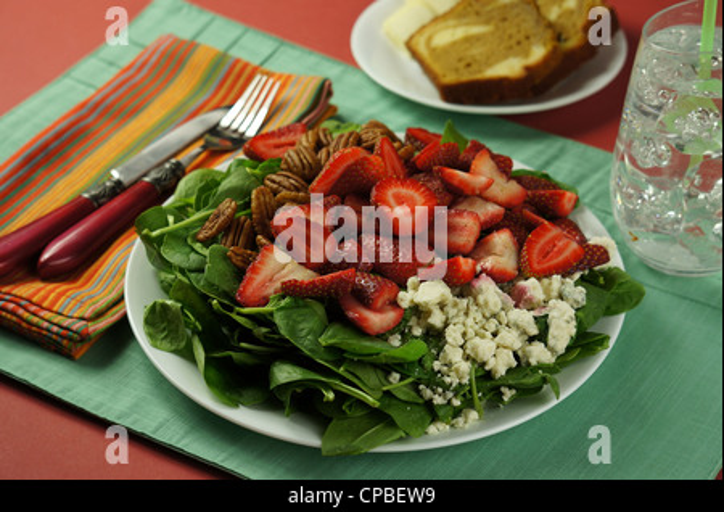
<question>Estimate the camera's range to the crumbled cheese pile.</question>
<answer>approximately 677 millimetres</answer>
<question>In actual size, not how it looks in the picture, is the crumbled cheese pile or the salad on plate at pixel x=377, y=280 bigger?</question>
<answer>the salad on plate</answer>
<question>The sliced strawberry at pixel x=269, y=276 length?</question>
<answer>approximately 36 millimetres</answer>
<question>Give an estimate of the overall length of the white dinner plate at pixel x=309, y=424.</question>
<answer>approximately 229 millimetres</answer>
